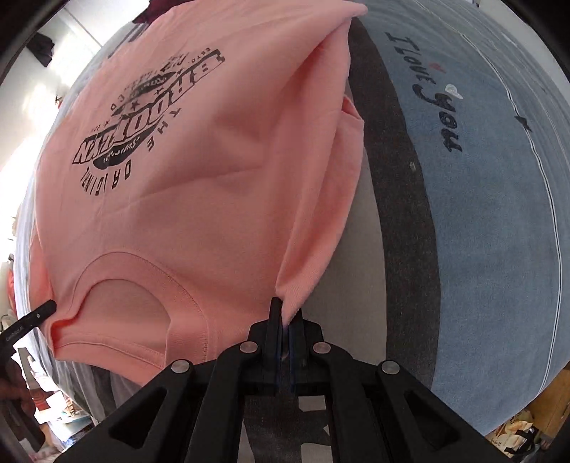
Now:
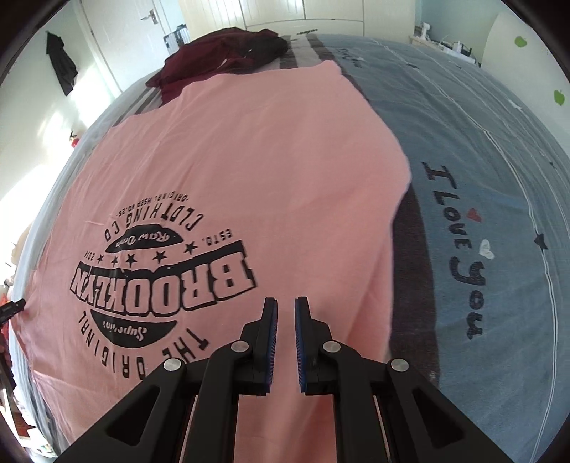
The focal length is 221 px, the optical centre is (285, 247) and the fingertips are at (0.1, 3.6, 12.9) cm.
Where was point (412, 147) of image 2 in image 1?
[377, 25]
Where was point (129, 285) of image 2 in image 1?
[132, 120]
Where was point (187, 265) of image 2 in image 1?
[176, 81]
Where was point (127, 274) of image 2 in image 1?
[131, 115]
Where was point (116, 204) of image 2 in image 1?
[121, 87]
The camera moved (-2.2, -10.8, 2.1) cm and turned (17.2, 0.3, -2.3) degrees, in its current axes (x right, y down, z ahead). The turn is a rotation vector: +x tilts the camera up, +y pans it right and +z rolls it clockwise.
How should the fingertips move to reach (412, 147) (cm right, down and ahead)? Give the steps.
Same point in image 1: (377, 25)
Lens distortion: too large to triangulate
Depth by eye ≈ 21.0 cm
Right of the camera ≈ 15.1 cm
Down from the camera ≈ -11.9 cm
From the fingertips = (right, down, depth) - fingertips = (15.1, -11.9, 21.0) - (0.1, 3.6, 12.9) = (15.0, -15.5, 8.1) cm
Would closing now pinch that exact spot? no
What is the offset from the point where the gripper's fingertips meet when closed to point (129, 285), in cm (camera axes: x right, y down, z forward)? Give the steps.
Same point in image 1: (132, 120)
Lens distortion: too large to triangulate
Depth by eye ≈ 17.1 cm
Right of the camera ≈ -15.0 cm
Down from the camera ≈ 3.6 cm
From the fingertips = (right, down, depth) - fingertips = (-15.0, 3.6, 17.1) - (0.1, 3.6, 12.9) = (-15.1, 0.0, 4.2) cm
Would closing now pinch that exact spot? no
